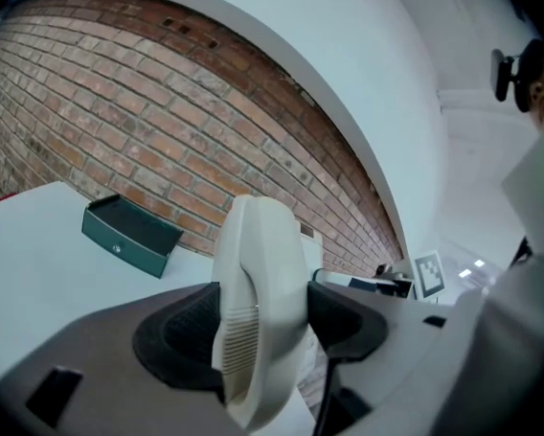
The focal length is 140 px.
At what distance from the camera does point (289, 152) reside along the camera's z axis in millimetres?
495

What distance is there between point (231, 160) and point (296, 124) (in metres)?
0.271

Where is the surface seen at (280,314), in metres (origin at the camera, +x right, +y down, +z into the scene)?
(0.005, 0.056, 0.075)

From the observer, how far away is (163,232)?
0.348 meters

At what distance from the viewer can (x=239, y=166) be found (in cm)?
44.6

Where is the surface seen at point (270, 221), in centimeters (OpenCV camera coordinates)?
(-0.1, 0.3, 9.6)

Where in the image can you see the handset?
[257,303]

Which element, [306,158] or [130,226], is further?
[306,158]

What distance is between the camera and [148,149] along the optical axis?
1.037 feet

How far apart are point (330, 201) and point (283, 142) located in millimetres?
358

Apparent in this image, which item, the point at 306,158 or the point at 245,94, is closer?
the point at 245,94

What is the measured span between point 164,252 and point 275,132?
0.487 m

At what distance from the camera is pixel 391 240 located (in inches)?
46.84

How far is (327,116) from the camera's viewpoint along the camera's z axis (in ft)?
1.615

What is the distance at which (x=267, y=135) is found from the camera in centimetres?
44.2

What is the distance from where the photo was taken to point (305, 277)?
0.301ft

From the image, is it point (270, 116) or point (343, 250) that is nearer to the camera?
point (270, 116)

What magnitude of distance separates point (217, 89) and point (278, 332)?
546mm
